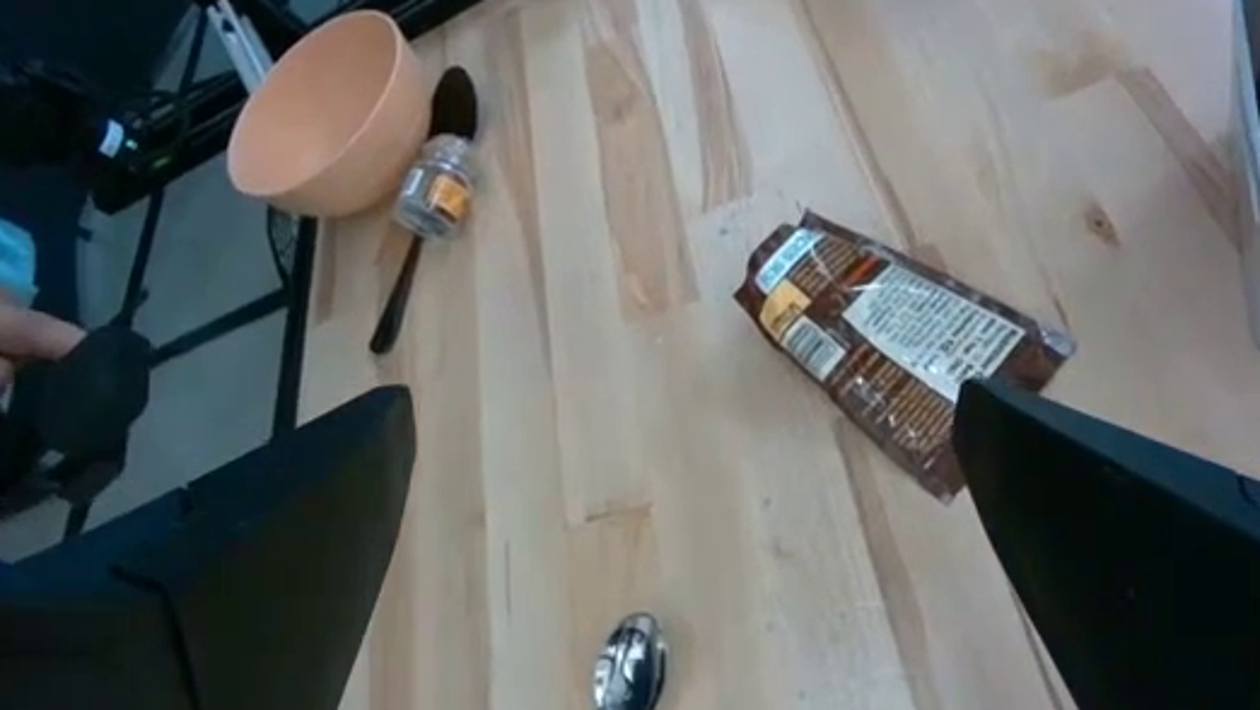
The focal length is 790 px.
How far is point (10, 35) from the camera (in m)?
2.531
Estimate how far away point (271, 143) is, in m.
0.545
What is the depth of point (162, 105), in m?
0.759
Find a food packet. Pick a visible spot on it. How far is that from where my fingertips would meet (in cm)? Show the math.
Where the fingertips would meet: at (704, 426), depth ≈ 10.9 cm
Food packet: at (882, 324), depth ≈ 32.8 cm
Ahead = object depth − fingertip depth = 32.8 − 10.9 = 21.9 cm
Right of the fingertips ≈ 9.5 cm
Down from the fingertips ≈ -0.5 cm
Distance = √(ahead² + right² + down²) = √(21.9² + 9.5² + (-0.5)²) = 23.9 cm
